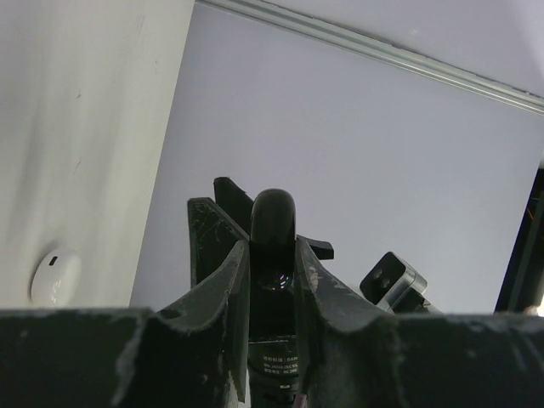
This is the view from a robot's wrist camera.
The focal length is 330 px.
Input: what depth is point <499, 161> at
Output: 32.6 inches
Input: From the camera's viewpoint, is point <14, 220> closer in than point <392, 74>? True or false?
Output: True
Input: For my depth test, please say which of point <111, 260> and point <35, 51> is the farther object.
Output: Point <111, 260>
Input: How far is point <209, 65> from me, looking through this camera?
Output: 27.4 inches
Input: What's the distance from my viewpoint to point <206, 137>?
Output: 27.9 inches
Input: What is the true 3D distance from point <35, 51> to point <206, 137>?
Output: 20.7 inches
